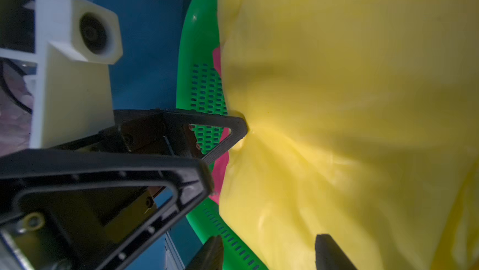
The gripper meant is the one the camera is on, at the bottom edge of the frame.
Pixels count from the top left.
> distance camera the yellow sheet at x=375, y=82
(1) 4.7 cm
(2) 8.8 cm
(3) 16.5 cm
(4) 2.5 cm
2
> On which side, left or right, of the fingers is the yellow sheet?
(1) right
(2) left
1
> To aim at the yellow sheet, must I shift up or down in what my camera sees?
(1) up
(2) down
1
